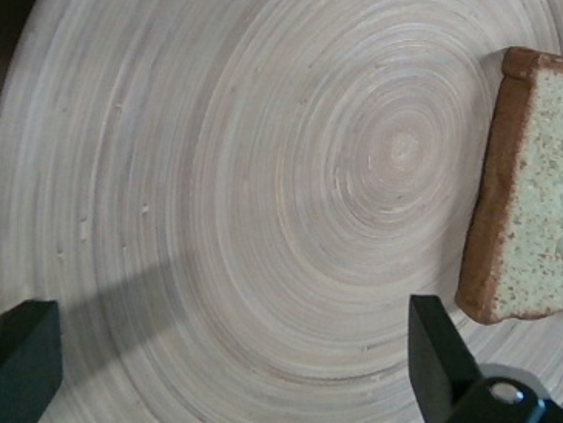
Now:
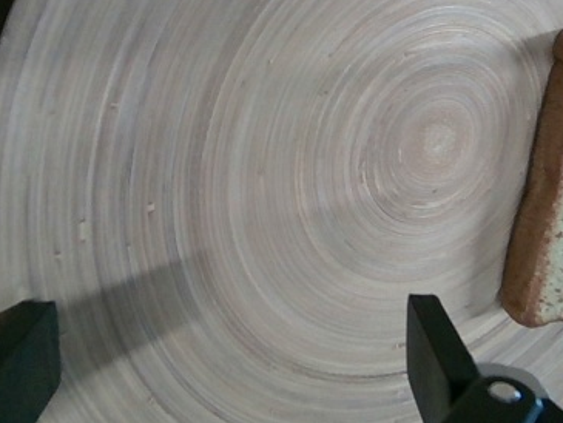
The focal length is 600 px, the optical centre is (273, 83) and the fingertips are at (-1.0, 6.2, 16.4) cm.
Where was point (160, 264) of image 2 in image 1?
[151, 265]
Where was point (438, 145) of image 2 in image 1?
[403, 153]
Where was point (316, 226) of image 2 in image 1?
[294, 229]
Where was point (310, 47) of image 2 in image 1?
[293, 57]
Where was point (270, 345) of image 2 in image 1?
[249, 348]
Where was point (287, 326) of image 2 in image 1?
[267, 326]
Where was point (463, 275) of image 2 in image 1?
[425, 278]
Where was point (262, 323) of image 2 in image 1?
[243, 326]
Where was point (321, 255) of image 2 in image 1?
[297, 259]
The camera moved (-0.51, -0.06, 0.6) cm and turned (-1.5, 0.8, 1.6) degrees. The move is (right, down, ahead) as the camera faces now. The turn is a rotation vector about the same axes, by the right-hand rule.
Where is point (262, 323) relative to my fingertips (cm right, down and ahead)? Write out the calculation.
In image 1: (243, 326)
Lens distortion: small, but there's too little parallax to triangulate reliably
Depth by eye ≈ 19.0 cm
Right of the camera = (x - centre x) × depth / focal length = (262 - 273) × 19.0 / 600 = -0.3 cm
Down from the camera = (y - centre y) × depth / focal length = (323 - 83) × 19.0 / 600 = 7.6 cm
Offset = (right, down, depth) - fingertips = (-0.3, 7.6, 19.0) - (-1.0, 6.2, 16.4) = (0.7, 1.4, 2.6) cm
Would the fingertips close on that exact spot? no
